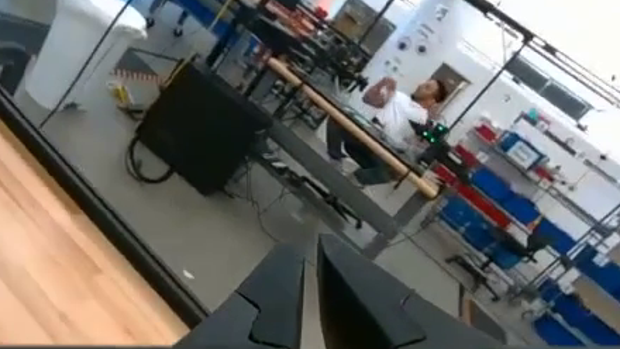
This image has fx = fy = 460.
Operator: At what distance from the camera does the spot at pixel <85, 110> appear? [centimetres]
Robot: About 253.6 cm.
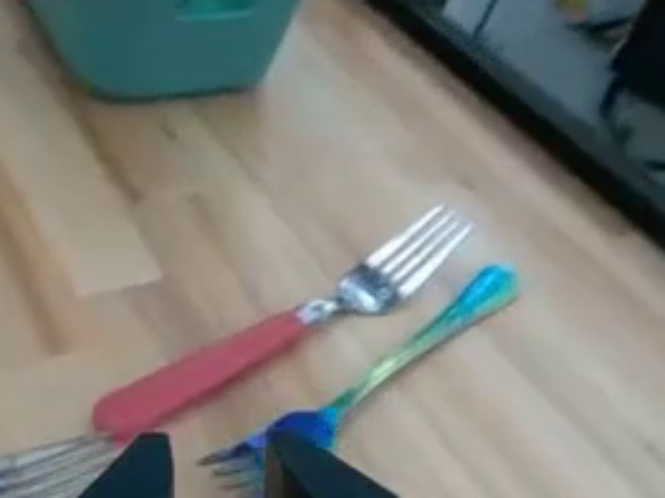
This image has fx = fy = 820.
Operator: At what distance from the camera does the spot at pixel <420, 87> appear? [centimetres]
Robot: About 53.5 cm.
